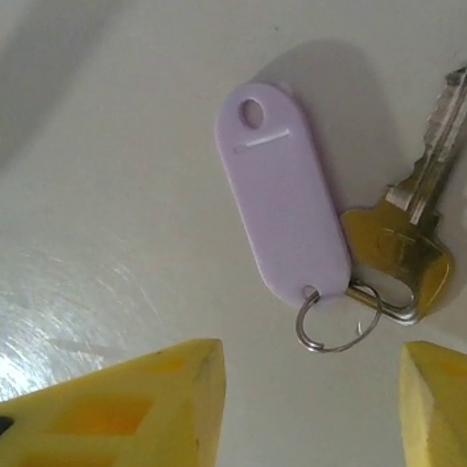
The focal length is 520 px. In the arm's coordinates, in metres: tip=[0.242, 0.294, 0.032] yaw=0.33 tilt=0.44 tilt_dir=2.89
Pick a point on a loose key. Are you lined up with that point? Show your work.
Loose key: at (422, 187)
Where the gripper would land: (343, 319)
Gap right in the picture: about 0.015 m
Gap up in the picture: about 0.031 m
Picture right, in the arm's axes = (cos(yaw), sin(yaw)) = (cos(0.33), sin(0.33)) = (0.946, 0.324)
Picture up, in the arm's axes = (-sin(yaw), cos(yaw)) = (-0.324, 0.946)
Move = gap right * picture right + gap up * picture up = 0.015 * (0.946, 0.324) + 0.031 * (-0.324, 0.946) = (0.004, 0.034) m
Target = tip + move = (0.242, 0.294) + (0.004, 0.034) = (0.246, 0.328) m
Length of the move = sqrt(0.004^2 + 0.034^2) = 0.034 m
Lined up (within 0.02 m)? 0.034 >= 0.02, so no
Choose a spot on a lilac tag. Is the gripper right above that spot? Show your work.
Lilac tag: at (280, 194)
Where the gripper would land: (343, 319)
Gap right in the picture: about -0.013 m
Gap up in the picture: about 0.027 m
Picture right, in the arm's axes = (cos(yaw), sin(yaw)) = (cos(0.33), sin(0.33)) = (0.946, 0.324)
Picture up, in the arm's axes = (-sin(yaw), cos(yaw)) = (-0.324, 0.946)
Move = gap right * picture right + gap up * picture up = -0.013 * (0.946, 0.324) + 0.027 * (-0.324, 0.946) = (-0.021, 0.021) m
Target = tip + move = (0.242, 0.294) + (-0.021, 0.021) = (0.221, 0.315) m
Length of the move = sqrt((-0.021)^2 + 0.021^2) = 0.030 m
Lined up (within 0.02 m)? 0.030 >= 0.02, so no
